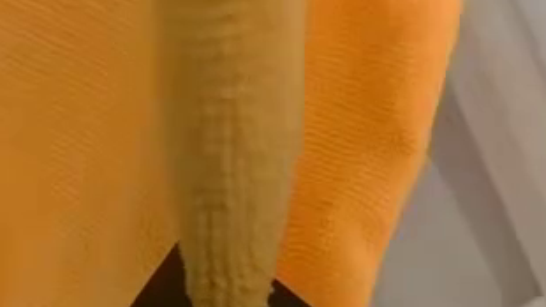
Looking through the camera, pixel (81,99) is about 143 millimeters away.
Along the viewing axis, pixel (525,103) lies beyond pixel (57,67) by 53 millimeters.
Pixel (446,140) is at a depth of 190 millimeters.
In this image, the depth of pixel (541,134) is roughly 199 millimeters.
